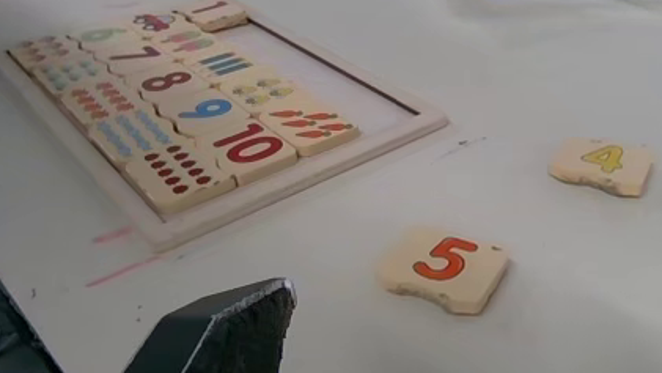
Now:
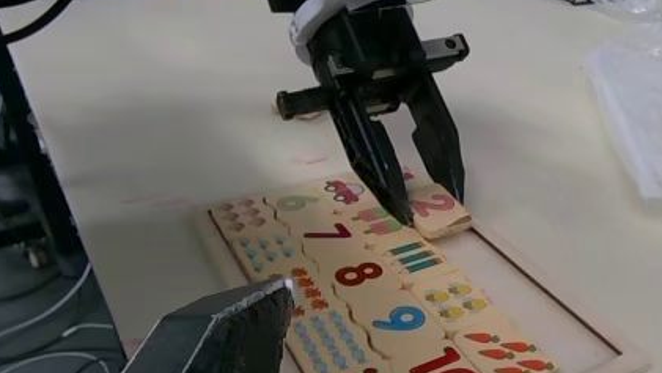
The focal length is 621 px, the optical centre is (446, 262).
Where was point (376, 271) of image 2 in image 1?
[184, 77]
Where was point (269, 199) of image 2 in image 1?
[73, 34]
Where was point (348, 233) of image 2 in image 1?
[156, 53]
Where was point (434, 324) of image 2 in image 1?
[240, 110]
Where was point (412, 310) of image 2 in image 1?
[219, 102]
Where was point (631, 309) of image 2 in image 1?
[433, 82]
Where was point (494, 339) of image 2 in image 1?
[298, 113]
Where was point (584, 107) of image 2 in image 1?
out of view
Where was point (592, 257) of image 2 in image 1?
[400, 49]
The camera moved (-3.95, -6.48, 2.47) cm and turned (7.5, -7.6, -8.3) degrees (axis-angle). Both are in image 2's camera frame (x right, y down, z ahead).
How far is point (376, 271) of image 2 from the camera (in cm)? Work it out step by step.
In image 1: (184, 77)
Lens distortion: small
Corrected for the turn = (184, 77) rotated by (-7.5, 7.6, 8.3) degrees = (304, 141)
Disparity in y = 141 - 271 = -130 px
Pixels from centre = 141 - 262 = -121 px
Depth = (focal length * move down - pixels from centre * move ahead) / disparity = (621 * (-6.48) - (-121) * 2.47) / (-130) = (-4024.08 - (-298.87)) / (-130) = -3725.21 / (-130) = 28.7 cm
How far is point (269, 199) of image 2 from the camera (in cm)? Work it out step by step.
In image 1: (73, 34)
Lens distortion: small
Corrected for the turn = (73, 34) rotated by (-7.5, 7.6, 8.3) degrees = (216, 93)
Disparity in y = 93 - 199 = -106 px
Pixels from centre = 93 - 262 = -169 px
Depth = (focal length * move down - pixels from centre * move ahead) / disparity = (621 * (-6.48) - (-169) * 2.47) / (-106) = (-4024.08 - (-417.43)) / (-106) = -3606.65 / (-106) = 34.0 cm
